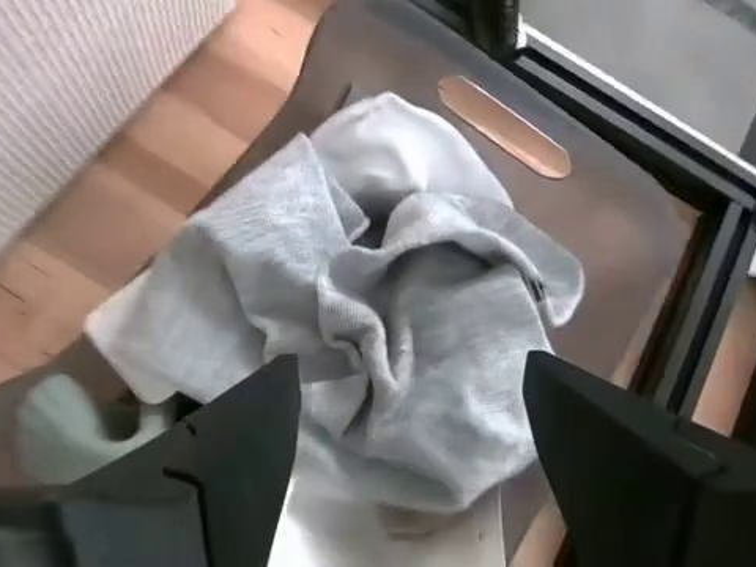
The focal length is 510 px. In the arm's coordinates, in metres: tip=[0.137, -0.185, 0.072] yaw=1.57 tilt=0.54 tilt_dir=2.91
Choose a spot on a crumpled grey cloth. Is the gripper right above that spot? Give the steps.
Crumpled grey cloth: pixel (394, 300)
Going straight down, the gripper lands at: (389, 368)
Error right in the picture ≈ 0.003 m
Error up in the picture ≈ 0.022 m
Picture right, in the arm's axes = (cos(yaw), sin(yaw)) = (cos(1.57), sin(1.57)) = (0.001, 1.000)
Picture up, in the arm's axes = (-sin(yaw), cos(yaw)) = (-1.000, 0.001)
Move = error right × picture right + error up × picture up = 0.003 × (0.001, 1.000) + 0.022 × (-1.000, 0.001) = (-0.022, 0.003) m
Target = tip + move = (0.137, -0.185) + (-0.022, 0.003) = (0.115, -0.182) m
Distance to move = √((-0.022)² + 0.003²) = 0.022 m
Lined up (within 0.02 m)? 0.022 ≥ 0.02, so no
